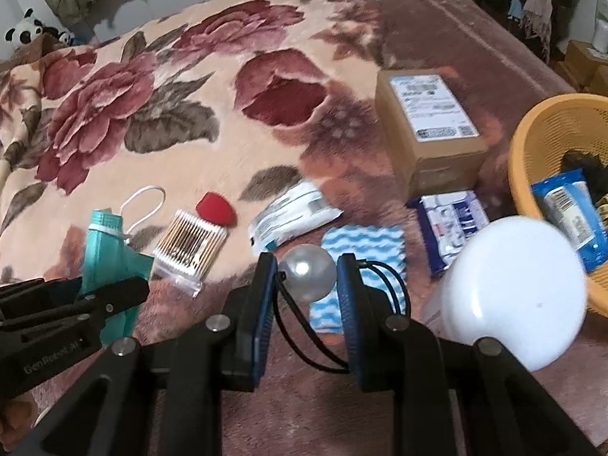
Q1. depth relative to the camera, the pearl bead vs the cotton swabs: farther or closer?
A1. closer

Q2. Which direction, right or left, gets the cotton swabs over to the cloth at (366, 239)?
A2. right

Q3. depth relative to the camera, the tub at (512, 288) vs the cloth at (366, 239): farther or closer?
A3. closer

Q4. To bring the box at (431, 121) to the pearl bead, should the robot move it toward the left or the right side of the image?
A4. left

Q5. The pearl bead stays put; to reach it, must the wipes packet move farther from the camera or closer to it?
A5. closer

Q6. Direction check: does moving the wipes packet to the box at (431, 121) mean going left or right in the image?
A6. right

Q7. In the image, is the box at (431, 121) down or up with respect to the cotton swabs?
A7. up

